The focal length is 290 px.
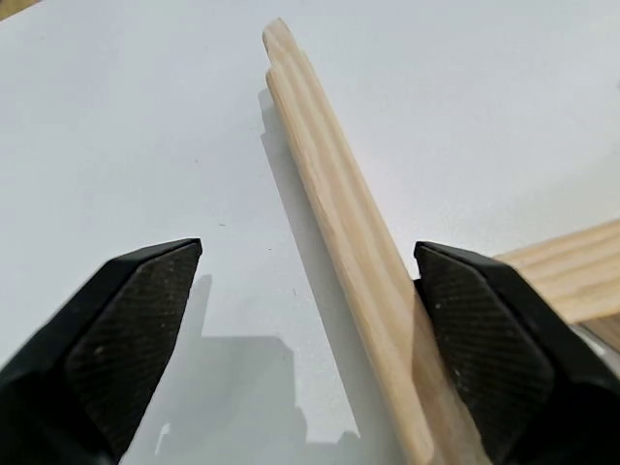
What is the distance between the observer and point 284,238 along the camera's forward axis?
0.460ft

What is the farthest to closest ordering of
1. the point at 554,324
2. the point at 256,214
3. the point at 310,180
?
the point at 256,214, the point at 310,180, the point at 554,324

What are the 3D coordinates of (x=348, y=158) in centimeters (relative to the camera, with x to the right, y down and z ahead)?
(1.6, -3.3, 11.7)

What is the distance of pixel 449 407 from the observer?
0.076 metres

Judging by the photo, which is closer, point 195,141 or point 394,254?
point 394,254

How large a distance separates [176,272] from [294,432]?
0.239 feet

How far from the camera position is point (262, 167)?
15.7 centimetres

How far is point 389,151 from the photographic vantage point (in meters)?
0.152

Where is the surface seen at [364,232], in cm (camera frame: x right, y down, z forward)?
(1.9, -0.3, 10.1)

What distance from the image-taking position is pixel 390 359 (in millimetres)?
82

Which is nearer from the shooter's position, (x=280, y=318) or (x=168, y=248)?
(x=168, y=248)

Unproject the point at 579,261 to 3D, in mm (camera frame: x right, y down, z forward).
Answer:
(88, 7, 95)

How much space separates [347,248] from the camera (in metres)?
0.099

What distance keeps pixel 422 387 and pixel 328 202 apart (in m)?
0.065

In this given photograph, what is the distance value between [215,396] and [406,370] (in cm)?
7.7

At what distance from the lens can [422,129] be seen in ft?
0.509

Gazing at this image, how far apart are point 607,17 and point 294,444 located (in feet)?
0.974

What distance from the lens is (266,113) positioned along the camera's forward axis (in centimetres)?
16.9

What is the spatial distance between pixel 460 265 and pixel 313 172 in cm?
6.5

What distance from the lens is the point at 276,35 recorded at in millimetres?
145

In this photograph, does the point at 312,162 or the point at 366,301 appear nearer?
the point at 366,301

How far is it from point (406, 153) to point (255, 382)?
12.8 cm

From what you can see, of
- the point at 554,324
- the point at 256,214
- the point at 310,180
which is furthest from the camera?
the point at 256,214
